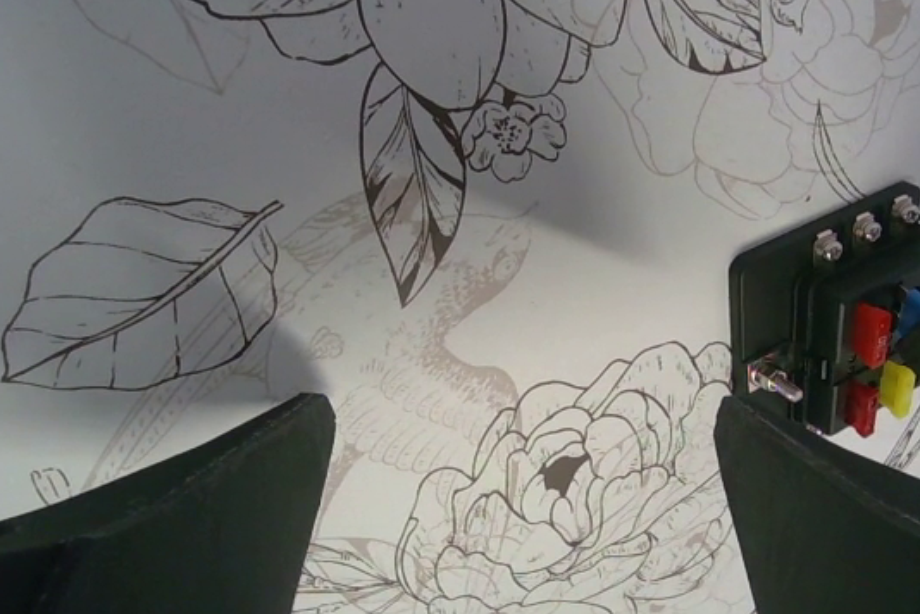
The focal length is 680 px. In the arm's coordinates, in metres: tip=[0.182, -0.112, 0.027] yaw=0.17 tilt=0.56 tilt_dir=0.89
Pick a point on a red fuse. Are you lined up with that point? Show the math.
Red fuse: at (874, 323)
Going straight down, the gripper lands at: (460, 353)
Offset right in the image ≈ 0.118 m
Offset up in the image ≈ -0.007 m (measured in the arm's xy plane; from this camera angle, the point appears above the landing spot)
Image right, in the arm's axes = (cos(yaw), sin(yaw)) = (cos(0.17), sin(0.17)) = (0.986, 0.169)
Image up, in the arm's axes = (-sin(yaw), cos(yaw)) = (-0.169, 0.986)
Move = offset right × image right + offset up × image up = 0.118 × (0.986, 0.169) + (-0.007) × (-0.169, 0.986) = (0.118, 0.013) m
Goal = tip + move = (0.182, -0.112) + (0.118, 0.013) = (0.300, -0.099) m
Length of the move = √(0.118² + 0.013²) = 0.119 m
Lined up (within 0.02 m)? 0.119 ≥ 0.02, so no
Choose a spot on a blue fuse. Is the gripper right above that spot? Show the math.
Blue fuse: at (919, 307)
Going straight down, the gripper lands at: (460, 353)
Offset right in the image ≈ 0.128 m
Offset up in the image ≈ -0.002 m
Image right, in the arm's axes = (cos(yaw), sin(yaw)) = (cos(0.17), sin(0.17)) = (0.986, 0.169)
Image up, in the arm's axes = (-sin(yaw), cos(yaw)) = (-0.169, 0.986)
Move = offset right × image right + offset up × image up = 0.128 × (0.986, 0.169) + (-0.002) × (-0.169, 0.986) = (0.127, 0.020) m
Goal = tip + move = (0.182, -0.112) + (0.127, 0.020) = (0.309, -0.092) m
Length of the move = √(0.127² + 0.020²) = 0.129 m
Lined up (within 0.02 m)? 0.129 ≥ 0.02, so no
